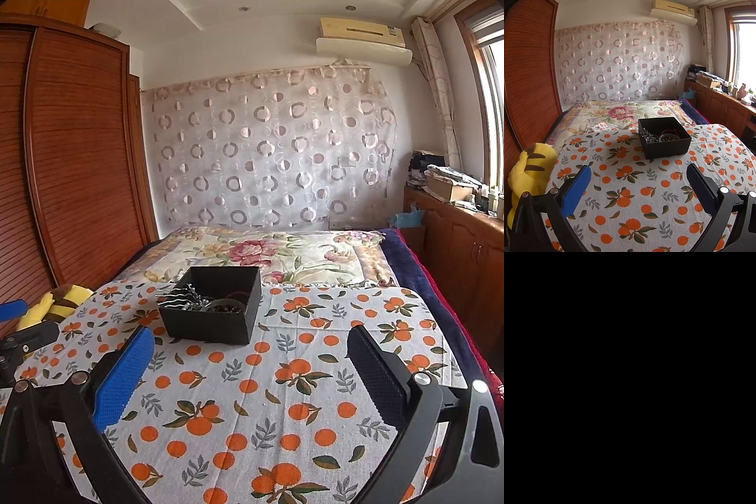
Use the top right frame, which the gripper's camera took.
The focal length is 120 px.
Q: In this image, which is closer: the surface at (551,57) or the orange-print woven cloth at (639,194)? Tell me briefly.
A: The orange-print woven cloth at (639,194), it seems.
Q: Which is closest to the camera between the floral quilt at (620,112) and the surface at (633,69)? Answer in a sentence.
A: That would be the floral quilt at (620,112).
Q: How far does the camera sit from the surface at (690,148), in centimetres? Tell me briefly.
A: Somewhere near 33.5 centimeters.
